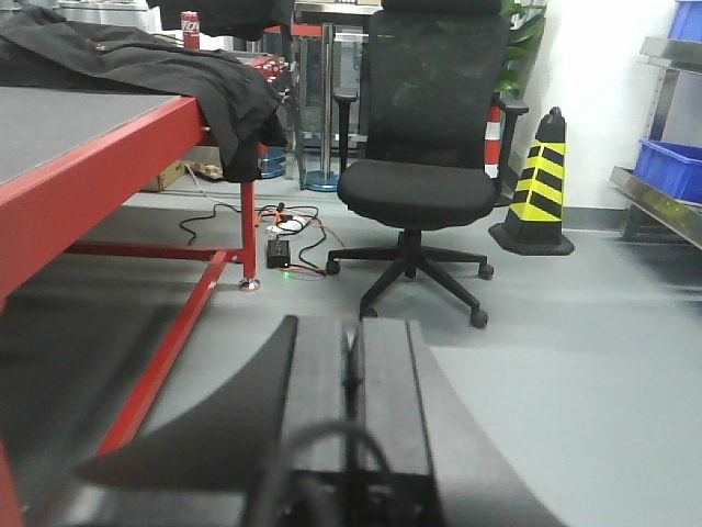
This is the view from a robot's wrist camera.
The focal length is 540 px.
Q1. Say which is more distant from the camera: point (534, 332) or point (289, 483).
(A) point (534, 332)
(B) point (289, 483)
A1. (A)

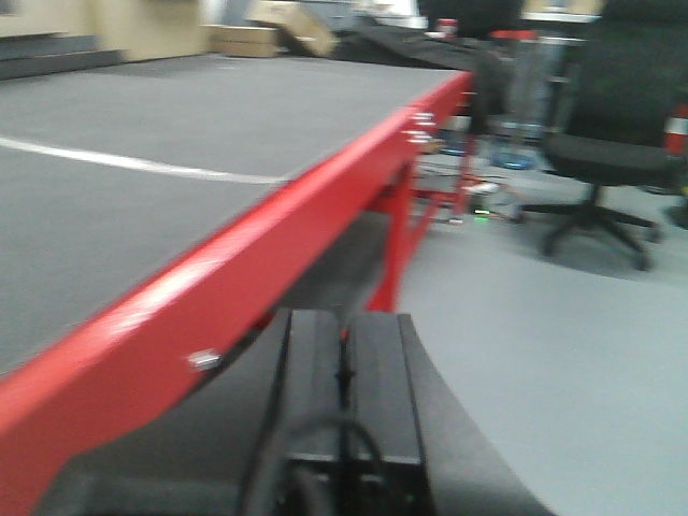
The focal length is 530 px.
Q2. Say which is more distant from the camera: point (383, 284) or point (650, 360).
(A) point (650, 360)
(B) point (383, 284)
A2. (A)

